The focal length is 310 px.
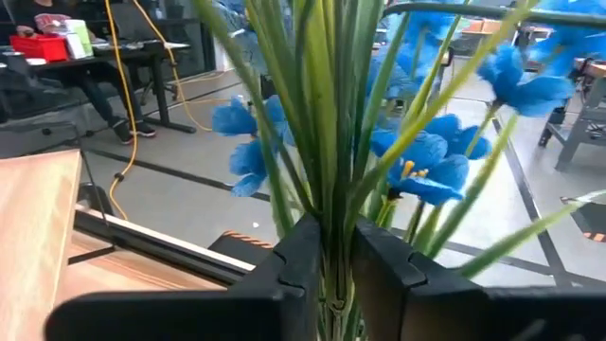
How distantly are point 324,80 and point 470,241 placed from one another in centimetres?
198.1

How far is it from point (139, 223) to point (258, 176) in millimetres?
1946

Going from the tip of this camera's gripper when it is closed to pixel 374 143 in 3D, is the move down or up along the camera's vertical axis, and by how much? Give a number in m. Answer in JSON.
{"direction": "up", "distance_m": 0.027}

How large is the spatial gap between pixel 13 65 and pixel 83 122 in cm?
144.6

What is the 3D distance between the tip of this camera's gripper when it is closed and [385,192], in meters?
0.020

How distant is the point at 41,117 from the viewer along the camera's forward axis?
290.1cm

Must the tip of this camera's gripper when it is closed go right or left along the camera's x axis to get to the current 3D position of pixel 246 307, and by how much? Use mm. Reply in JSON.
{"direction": "left", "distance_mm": 18}

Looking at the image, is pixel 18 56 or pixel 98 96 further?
pixel 98 96

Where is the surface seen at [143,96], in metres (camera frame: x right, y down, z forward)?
(-1.798, -0.807, 3.305)

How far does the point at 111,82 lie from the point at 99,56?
27.50 inches

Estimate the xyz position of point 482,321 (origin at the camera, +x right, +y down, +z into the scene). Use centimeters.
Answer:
(2.1, 1.8, 3.7)

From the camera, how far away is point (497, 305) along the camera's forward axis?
3.5 centimetres

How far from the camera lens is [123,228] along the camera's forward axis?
1.408ft

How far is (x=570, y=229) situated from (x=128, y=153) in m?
3.241

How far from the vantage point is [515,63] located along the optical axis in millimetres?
98

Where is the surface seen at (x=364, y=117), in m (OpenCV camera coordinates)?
(0.017, -0.016, 0.095)

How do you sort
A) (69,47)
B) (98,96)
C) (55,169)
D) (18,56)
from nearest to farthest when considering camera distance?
(55,169) → (18,56) → (69,47) → (98,96)

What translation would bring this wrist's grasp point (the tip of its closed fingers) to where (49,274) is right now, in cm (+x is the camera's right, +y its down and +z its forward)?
(-16.8, 4.4, 7.4)

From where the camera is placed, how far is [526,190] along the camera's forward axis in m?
2.300

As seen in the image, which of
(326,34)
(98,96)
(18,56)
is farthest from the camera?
(98,96)

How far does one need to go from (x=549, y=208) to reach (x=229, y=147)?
8.125ft

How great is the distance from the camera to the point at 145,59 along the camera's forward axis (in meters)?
2.618

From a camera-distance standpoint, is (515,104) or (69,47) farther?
(69,47)

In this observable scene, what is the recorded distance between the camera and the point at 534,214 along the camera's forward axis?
2034 mm

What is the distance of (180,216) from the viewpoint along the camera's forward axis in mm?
1840

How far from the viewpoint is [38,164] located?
0.301 m

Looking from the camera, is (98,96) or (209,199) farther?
(98,96)
